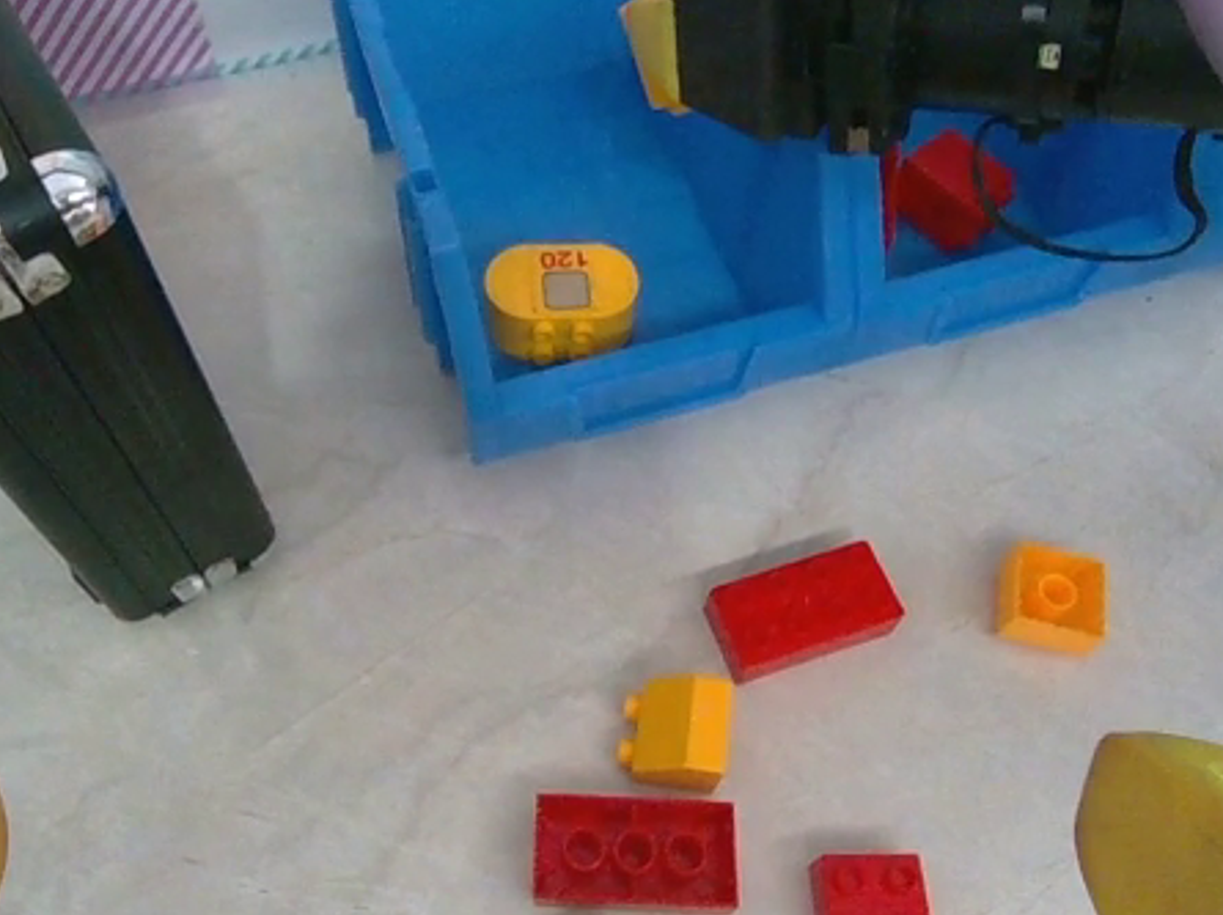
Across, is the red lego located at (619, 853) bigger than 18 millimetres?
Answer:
yes
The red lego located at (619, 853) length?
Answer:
64 millimetres
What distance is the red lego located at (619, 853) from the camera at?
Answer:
343 millimetres
